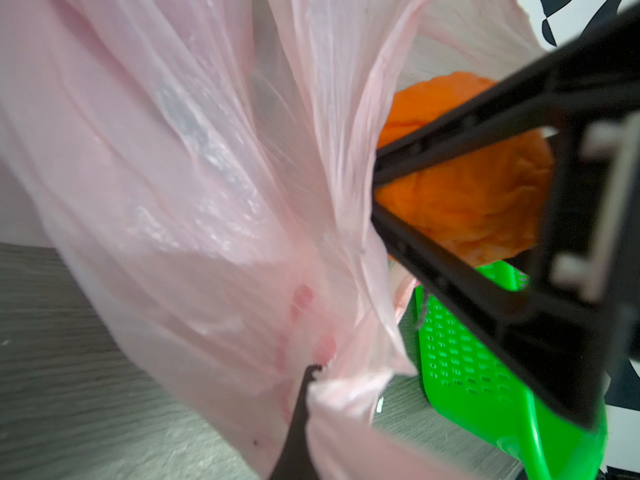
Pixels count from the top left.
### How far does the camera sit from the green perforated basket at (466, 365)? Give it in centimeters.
About 22.2 cm

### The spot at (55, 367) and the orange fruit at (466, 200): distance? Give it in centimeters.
About 16.8 cm

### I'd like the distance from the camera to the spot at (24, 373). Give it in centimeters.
About 10.3 cm

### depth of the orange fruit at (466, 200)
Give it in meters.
About 0.088 m

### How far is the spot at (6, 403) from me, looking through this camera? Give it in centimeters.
About 9.9 cm

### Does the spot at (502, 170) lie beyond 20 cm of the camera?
No

